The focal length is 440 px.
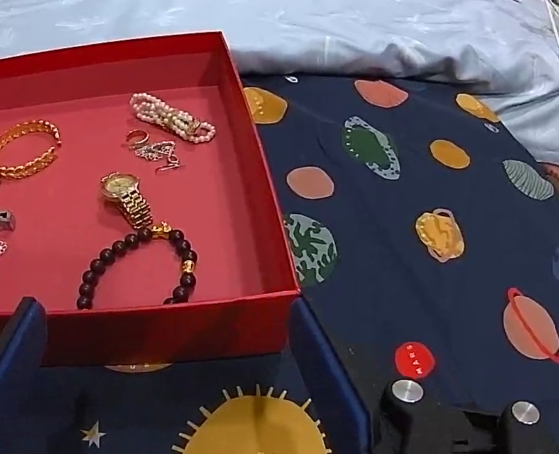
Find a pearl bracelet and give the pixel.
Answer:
(172, 118)

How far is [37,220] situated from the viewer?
0.23 m

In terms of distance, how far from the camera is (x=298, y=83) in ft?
1.17

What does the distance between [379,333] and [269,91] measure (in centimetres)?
21.6

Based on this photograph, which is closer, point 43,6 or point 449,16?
point 43,6

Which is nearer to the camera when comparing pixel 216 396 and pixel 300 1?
pixel 216 396

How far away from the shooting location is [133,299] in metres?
0.21

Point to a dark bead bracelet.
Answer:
(140,267)

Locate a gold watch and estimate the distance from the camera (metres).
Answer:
(130, 196), 0.235 metres

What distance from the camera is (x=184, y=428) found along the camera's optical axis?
168 mm

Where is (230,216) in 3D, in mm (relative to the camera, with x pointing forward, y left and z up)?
(252, 28, 6)

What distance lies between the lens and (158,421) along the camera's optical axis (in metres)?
0.17

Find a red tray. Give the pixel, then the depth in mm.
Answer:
[94,335], 158 mm

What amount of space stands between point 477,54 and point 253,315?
14.51 inches

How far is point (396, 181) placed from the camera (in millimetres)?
288

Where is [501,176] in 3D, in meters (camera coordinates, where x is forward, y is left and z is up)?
(0.305, -0.173, 0.034)

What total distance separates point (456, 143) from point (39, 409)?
1.081 feet

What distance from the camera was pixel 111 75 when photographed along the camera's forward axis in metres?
0.32

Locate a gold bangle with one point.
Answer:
[23,147]

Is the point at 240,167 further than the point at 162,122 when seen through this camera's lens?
No

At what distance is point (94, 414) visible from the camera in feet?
0.54

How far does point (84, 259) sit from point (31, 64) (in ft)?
0.60
